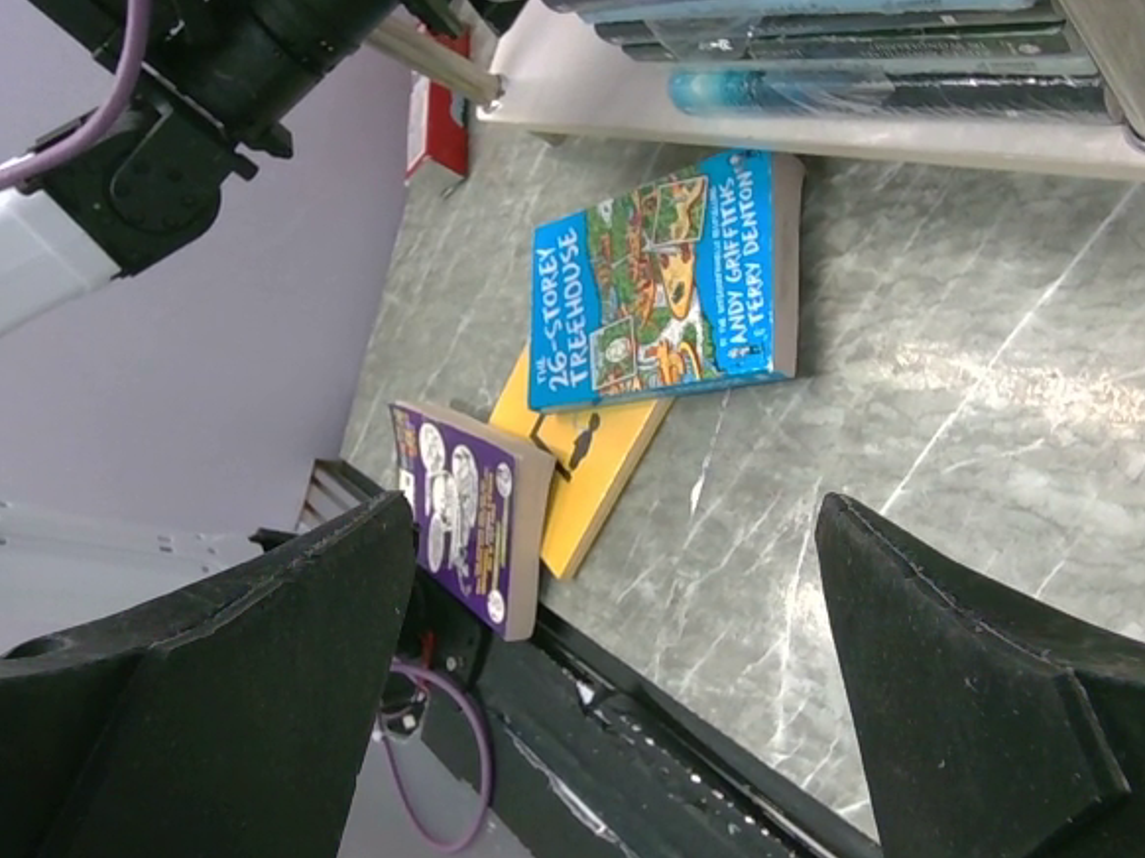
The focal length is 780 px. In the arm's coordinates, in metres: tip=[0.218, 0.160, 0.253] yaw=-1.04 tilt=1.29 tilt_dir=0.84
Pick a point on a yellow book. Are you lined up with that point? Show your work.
Yellow book: at (597, 445)
Spot straight below the gripper: (1065, 579)
Gap right in the picture ≈ -0.267 m
Gap up in the picture ≈ 0.099 m
Picture right, in the arm's axes = (cos(yaw), sin(yaw)) = (cos(-1.04), sin(-1.04)) = (0.506, -0.862)
Picture up, in the arm's axes = (-sin(yaw), cos(yaw)) = (0.862, 0.506)
Move = gap right × picture right + gap up × picture up = -0.267 × (0.506, -0.862) + 0.099 × (0.862, 0.506) = (-0.050, 0.280) m
Goal = tip + move = (0.218, 0.160) + (-0.050, 0.280) = (0.168, 0.440) m
Distance to move = √((-0.050)² + 0.280²) = 0.284 m
Lined up (within 0.02 m)? 0.284 ≥ 0.02, so no
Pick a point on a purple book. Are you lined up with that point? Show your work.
Purple book: at (475, 481)
Spot straight below the gripper: (1065, 579)
Gap right in the picture ≈ -0.370 m
Gap up in the picture ≈ 0.085 m
Picture right, in the arm's axes = (cos(yaw), sin(yaw)) = (cos(-1.04), sin(-1.04)) = (0.506, -0.862)
Picture up, in the arm's axes = (-sin(yaw), cos(yaw)) = (0.862, 0.506)
Move = gap right × picture right + gap up × picture up = -0.370 × (0.506, -0.862) + 0.085 × (0.862, 0.506) = (-0.114, 0.362) m
Goal = tip + move = (0.218, 0.160) + (-0.114, 0.362) = (0.104, 0.522) m
Distance to move = √((-0.114)² + 0.362²) = 0.380 m
Lined up (within 0.02 m)? 0.380 ≥ 0.02, so no
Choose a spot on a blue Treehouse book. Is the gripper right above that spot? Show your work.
Blue Treehouse book: at (667, 284)
Spot straight below the gripper: (1065, 579)
Gap right in the picture ≈ -0.179 m
Gap up in the picture ≈ 0.176 m
Picture right, in the arm's axes = (cos(yaw), sin(yaw)) = (cos(-1.04), sin(-1.04)) = (0.506, -0.862)
Picture up, in the arm's axes = (-sin(yaw), cos(yaw)) = (0.862, 0.506)
Move = gap right × picture right + gap up × picture up = -0.179 × (0.506, -0.862) + 0.176 × (0.862, 0.506) = (0.061, 0.243) m
Goal = tip + move = (0.218, 0.160) + (0.061, 0.243) = (0.279, 0.403) m
Distance to move = √(0.061² + 0.243²) = 0.251 m
Lined up (within 0.02 m)? 0.251 ≥ 0.02, so no
